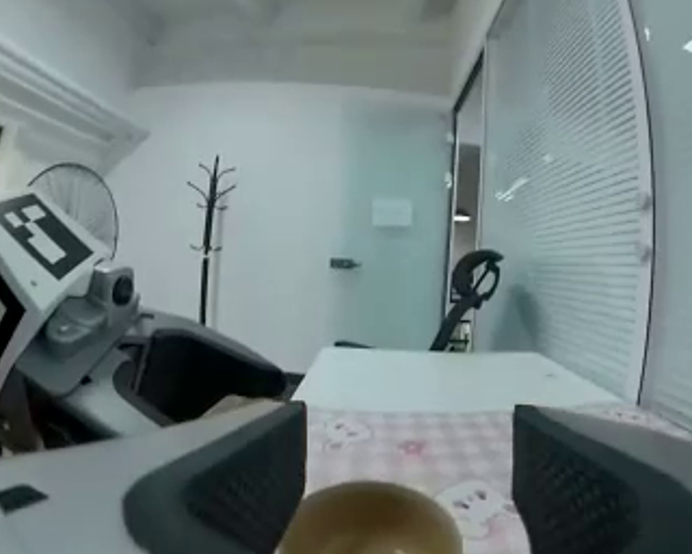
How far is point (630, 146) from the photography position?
477 mm

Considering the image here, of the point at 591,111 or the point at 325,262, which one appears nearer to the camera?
the point at 591,111

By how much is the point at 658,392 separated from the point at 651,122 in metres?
0.516

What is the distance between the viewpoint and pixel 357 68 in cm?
248.7

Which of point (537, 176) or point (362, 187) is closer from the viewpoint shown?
point (537, 176)

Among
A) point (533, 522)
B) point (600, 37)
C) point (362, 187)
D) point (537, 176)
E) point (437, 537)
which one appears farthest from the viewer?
point (362, 187)

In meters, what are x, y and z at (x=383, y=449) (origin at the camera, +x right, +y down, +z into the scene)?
(0.042, 0.221, 0.393)

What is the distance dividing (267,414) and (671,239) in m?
0.655

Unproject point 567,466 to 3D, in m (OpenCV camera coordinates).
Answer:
(0.048, 0.045, 0.058)

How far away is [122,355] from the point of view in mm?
161

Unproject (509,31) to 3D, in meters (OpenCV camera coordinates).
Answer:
(0.727, -1.167, 1.151)

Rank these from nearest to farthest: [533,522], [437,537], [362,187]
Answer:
[533,522] < [437,537] < [362,187]

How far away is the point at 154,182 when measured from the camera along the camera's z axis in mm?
2619

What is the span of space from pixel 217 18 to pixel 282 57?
948mm

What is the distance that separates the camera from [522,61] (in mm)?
1032

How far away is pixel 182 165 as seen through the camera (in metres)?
2.596

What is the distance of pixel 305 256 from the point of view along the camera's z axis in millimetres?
2501

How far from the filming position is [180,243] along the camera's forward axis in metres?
2.580

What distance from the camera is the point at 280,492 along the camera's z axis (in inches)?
3.07

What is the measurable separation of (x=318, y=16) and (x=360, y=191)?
1.812 m

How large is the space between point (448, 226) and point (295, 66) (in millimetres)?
1933

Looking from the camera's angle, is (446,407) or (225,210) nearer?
(446,407)

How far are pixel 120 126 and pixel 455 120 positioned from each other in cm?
300.2
